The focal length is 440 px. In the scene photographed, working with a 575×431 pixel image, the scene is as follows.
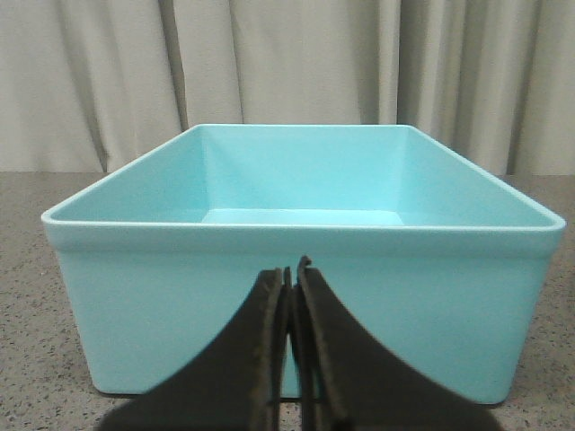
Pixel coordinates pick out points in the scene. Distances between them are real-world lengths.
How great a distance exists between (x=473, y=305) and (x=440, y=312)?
0.049ft

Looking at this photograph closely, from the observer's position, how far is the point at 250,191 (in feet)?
1.675

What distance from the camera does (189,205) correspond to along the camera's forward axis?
435 mm

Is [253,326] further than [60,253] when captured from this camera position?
No

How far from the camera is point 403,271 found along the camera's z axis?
0.197 metres

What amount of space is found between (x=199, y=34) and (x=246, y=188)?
0.825 feet

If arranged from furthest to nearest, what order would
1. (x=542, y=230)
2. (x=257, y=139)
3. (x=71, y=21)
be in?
(x=71, y=21)
(x=257, y=139)
(x=542, y=230)

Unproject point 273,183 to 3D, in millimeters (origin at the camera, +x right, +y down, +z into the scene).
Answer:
(-17, -14, 506)

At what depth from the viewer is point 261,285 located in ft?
0.361

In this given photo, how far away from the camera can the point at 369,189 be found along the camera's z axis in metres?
0.503

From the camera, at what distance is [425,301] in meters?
0.203

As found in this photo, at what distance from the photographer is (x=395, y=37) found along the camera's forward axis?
627 mm

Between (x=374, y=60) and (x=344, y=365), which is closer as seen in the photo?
(x=344, y=365)

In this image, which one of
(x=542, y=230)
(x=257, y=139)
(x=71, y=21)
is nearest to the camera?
(x=542, y=230)

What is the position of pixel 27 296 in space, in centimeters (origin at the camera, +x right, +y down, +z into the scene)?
(-19.6, 7.6, 33.4)

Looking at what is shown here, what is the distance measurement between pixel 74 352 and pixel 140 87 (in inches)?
18.04

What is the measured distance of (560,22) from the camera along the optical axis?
62.7 centimetres

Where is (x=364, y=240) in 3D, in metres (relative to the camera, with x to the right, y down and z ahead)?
(0.033, 0.019, 0.191)

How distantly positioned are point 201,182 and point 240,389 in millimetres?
435

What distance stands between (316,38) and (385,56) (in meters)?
0.103

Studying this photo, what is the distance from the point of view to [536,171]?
2.273 feet

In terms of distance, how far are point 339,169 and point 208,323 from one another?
1.030 ft

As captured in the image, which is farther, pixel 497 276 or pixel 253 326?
pixel 497 276
